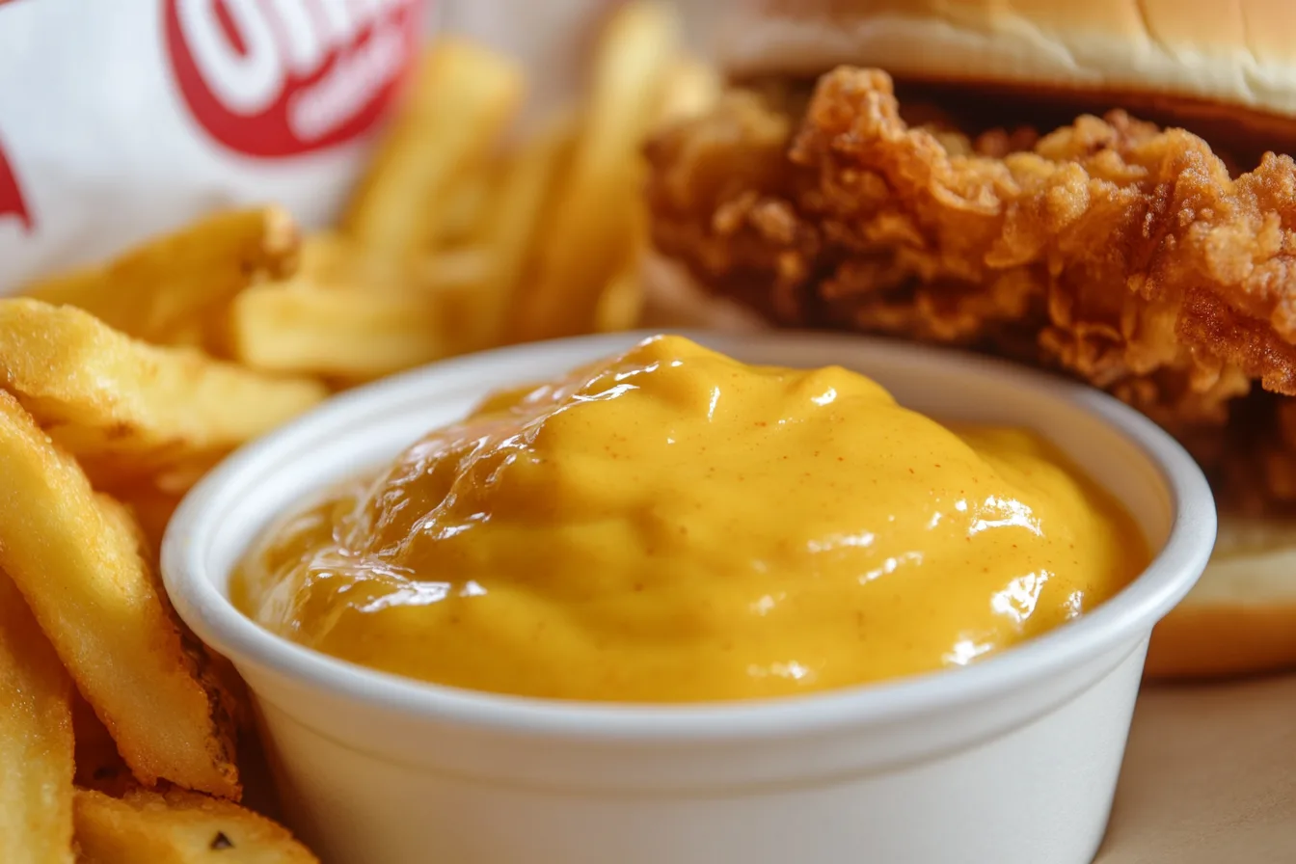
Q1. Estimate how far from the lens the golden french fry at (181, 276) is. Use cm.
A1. ~15.8 cm

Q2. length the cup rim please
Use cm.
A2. ~6.7 cm

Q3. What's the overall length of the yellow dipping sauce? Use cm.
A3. ~6.1 cm

